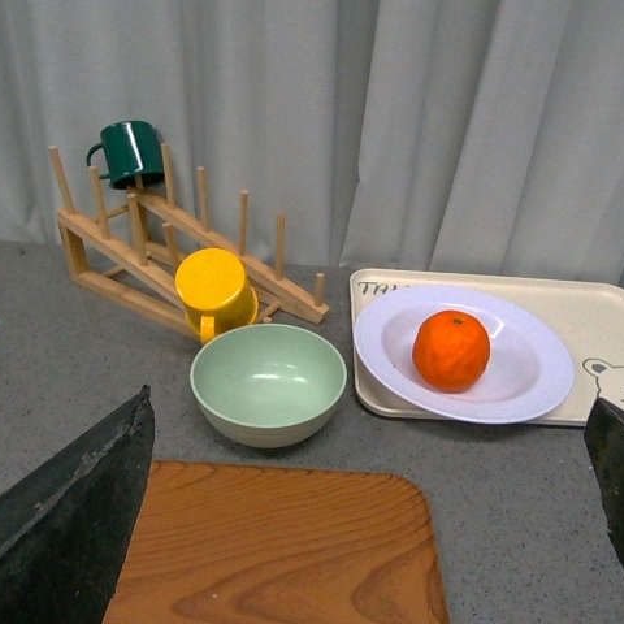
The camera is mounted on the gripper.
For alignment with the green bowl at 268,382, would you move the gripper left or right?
left
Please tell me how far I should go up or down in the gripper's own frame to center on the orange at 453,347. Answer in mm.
203 millimeters down
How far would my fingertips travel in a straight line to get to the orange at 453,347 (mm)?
409 millimeters
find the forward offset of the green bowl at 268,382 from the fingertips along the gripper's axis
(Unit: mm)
331 millimeters
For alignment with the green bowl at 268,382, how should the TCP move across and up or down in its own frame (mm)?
58 millimeters left, 240 millimeters down
